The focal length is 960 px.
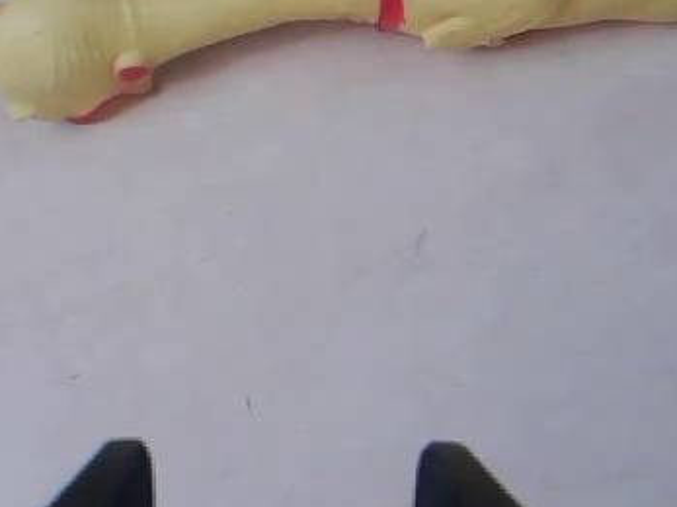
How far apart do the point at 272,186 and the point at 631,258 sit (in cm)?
12.7

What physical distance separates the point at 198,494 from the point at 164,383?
40mm

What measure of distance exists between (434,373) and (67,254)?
14.0cm

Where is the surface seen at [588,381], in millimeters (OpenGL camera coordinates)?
(82, -42, -323)

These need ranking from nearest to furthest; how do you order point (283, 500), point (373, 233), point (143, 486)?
point (143, 486), point (283, 500), point (373, 233)

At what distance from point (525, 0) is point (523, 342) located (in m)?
0.11

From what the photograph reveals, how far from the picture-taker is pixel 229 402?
1.078 feet

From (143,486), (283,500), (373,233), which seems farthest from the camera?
(373,233)

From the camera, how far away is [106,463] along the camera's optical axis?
0.11 m

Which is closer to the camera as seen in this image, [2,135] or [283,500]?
[283,500]

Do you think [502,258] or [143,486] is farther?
[502,258]

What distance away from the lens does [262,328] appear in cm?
33.6

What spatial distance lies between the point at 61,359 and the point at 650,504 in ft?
0.66

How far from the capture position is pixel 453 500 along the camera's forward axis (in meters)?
0.10

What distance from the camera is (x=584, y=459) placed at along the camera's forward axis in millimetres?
316

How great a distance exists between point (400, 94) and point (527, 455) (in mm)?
137

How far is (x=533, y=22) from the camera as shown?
1.091 feet

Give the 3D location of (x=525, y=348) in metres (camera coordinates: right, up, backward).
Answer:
(0.063, -0.032, -0.328)

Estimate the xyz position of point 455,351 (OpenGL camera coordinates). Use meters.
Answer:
(0.040, -0.033, -0.329)

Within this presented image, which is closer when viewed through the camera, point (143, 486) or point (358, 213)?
point (143, 486)

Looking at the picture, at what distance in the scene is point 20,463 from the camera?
0.33 metres

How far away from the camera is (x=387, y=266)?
340 mm

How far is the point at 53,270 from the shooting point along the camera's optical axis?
1.141ft
